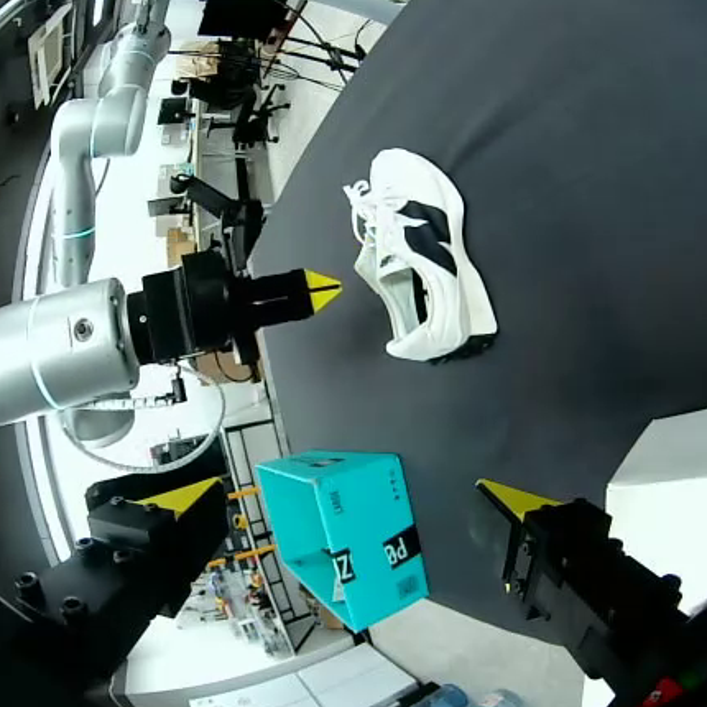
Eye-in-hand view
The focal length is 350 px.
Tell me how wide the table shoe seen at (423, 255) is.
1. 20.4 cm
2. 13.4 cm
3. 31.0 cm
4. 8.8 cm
2. 13.4 cm
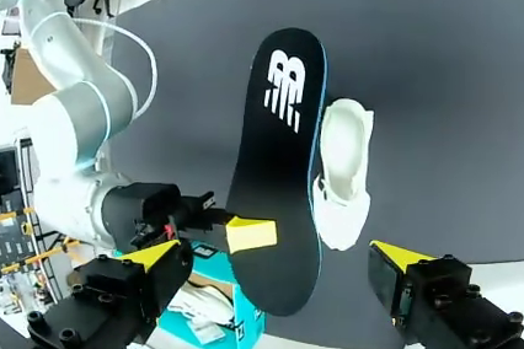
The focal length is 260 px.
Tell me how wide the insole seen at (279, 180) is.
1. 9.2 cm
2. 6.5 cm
2. 6.5 cm
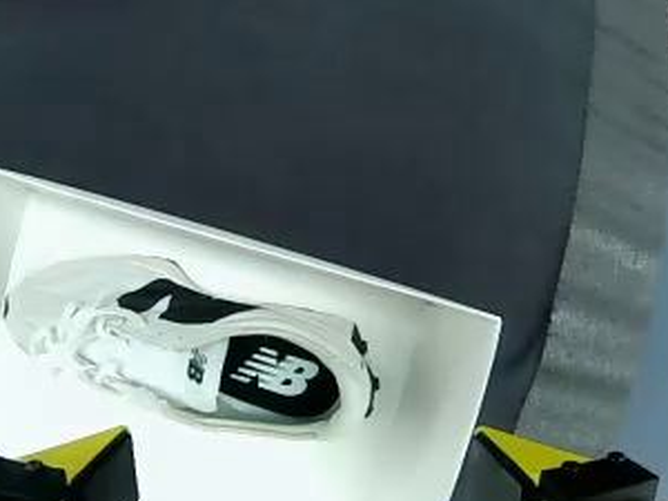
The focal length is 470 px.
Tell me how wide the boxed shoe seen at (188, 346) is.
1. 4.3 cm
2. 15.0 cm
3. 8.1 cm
3. 8.1 cm
